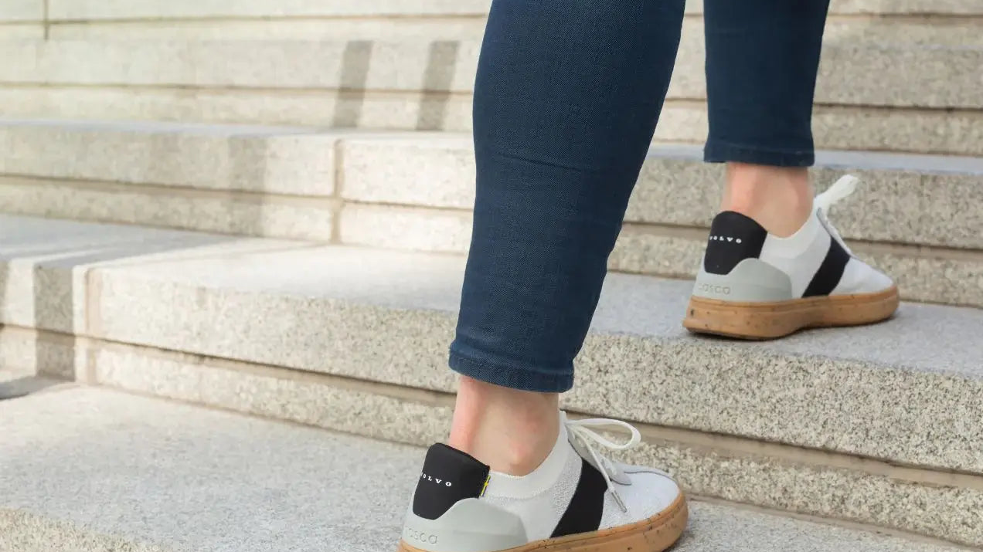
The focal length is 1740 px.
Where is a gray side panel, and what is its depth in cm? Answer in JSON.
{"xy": [466, 529], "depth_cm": 141.7}
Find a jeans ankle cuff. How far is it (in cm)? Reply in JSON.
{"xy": [507, 373], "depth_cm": 134.5}
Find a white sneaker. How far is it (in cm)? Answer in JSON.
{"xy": [533, 518], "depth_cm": 144.7}
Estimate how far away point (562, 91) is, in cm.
130.3
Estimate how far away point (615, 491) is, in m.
1.518
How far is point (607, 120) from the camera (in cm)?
131.3
